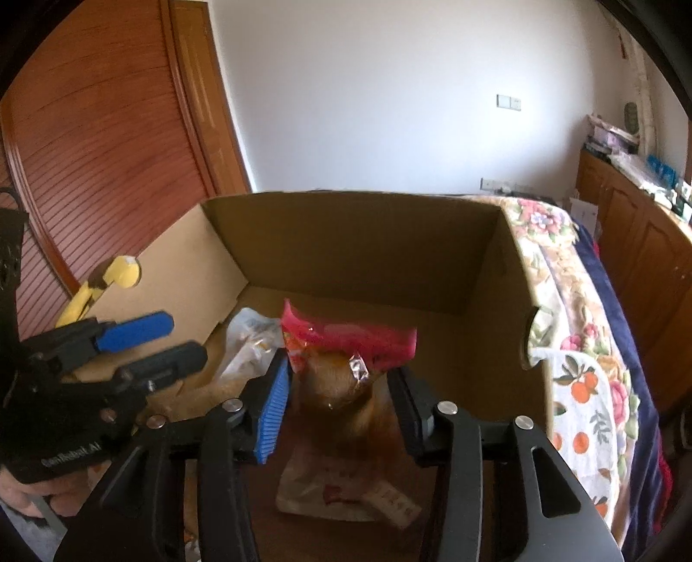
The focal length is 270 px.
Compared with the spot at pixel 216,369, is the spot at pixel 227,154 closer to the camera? no
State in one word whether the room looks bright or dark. Bright
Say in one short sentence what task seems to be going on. A gripper seems to be picking up or placing a packaged item in a cardboard box.
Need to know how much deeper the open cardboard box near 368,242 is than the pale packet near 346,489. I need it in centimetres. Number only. 8.8
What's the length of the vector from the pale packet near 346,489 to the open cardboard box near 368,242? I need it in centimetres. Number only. 19.9
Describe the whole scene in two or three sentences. Black gripper jaws hold a clear packet with a pinkish-red top over an open cardboard box that has other packets inside. The box is in front of a surface covered in floral fabric, in a room with a plain white wall. There is reddish-brown wood paneling on the left and a wooden cabinet with items on top on the right.
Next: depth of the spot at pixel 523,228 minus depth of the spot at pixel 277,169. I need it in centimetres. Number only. -116.2
